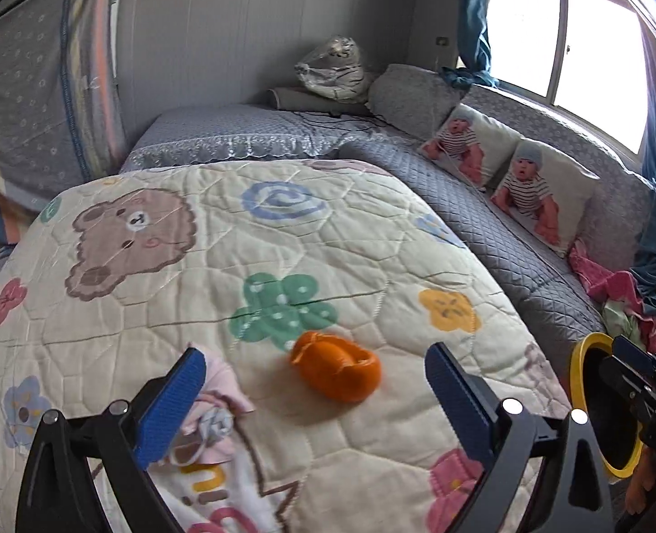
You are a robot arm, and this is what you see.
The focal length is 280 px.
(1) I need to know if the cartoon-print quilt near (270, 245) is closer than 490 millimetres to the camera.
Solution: yes
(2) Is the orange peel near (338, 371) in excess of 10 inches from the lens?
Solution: no
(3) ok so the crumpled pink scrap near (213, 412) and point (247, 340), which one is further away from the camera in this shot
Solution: The farther one is point (247, 340).
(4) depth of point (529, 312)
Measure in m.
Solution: I'd say 0.526 metres.
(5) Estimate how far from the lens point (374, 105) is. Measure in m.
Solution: 1.777 metres from the camera.
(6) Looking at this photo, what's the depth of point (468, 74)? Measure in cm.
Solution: That's 120.5 centimetres.
